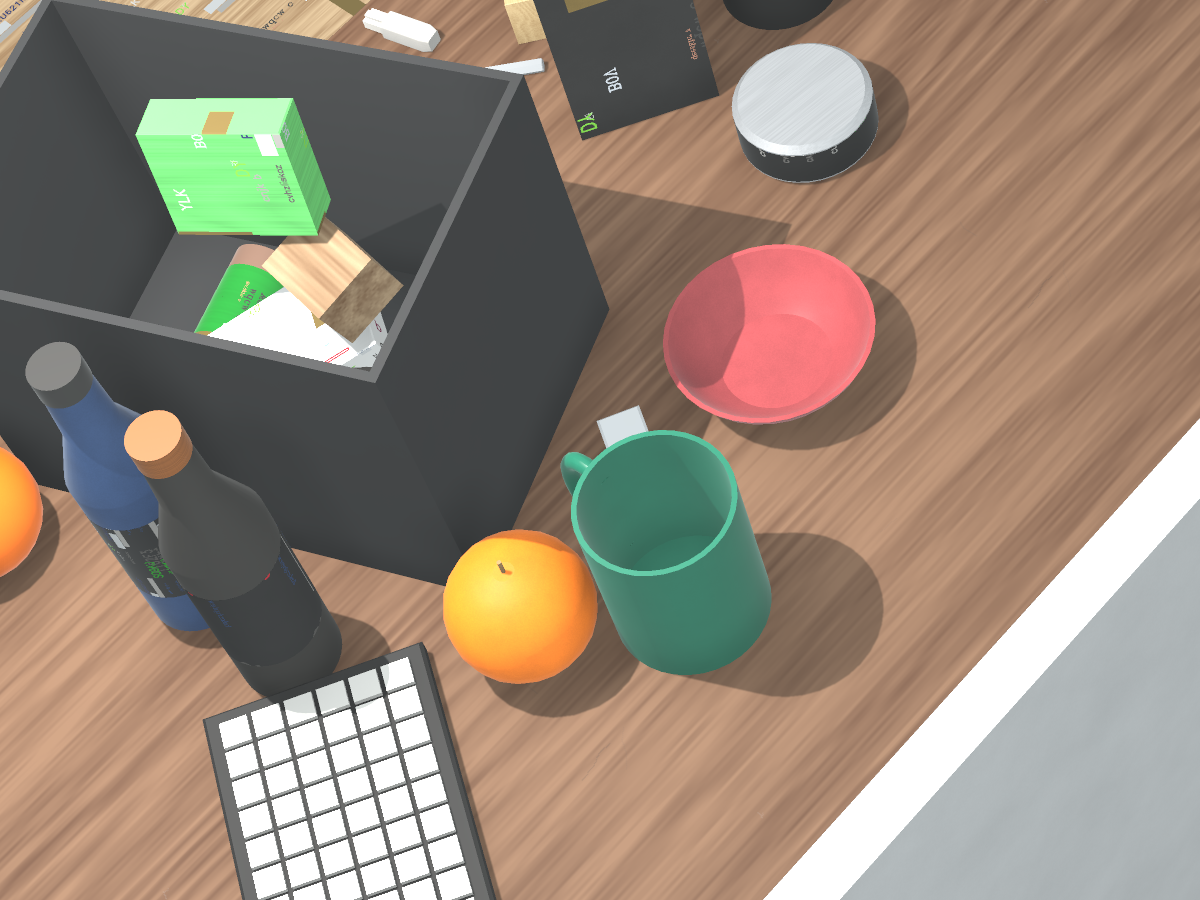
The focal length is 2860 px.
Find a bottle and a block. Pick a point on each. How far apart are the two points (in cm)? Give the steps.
Bottle: at (234, 562), depth: about 148.3 cm
Block: at (333, 279), depth: about 156.6 cm
Gap in the image plane: about 15.8 cm
Depth gap = 156.6 - 148.3 = 8.3 cm
Straight-line distance = sqrt(gap in the image plane^2 + depth gap^2) = sqrt(15.8^2 + 8.3^2) = 17.8 cm
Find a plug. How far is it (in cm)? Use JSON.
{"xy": [402, 29], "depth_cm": 183.1}
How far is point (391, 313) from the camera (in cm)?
172.4
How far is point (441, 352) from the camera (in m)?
1.49
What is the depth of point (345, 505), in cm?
157.1
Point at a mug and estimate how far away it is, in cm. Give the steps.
Position in the image: (664, 526)
Opposite edges: (632, 435), (709, 670)
Span in pixels = sqrt((709 - 632)^2 + (670 - 435)^2) = 247 px
True span: about 13.8 cm
Distance from the camera = focal length * true span / span in pixels = 2860 * 13.8 / 247 = 159.8 cm
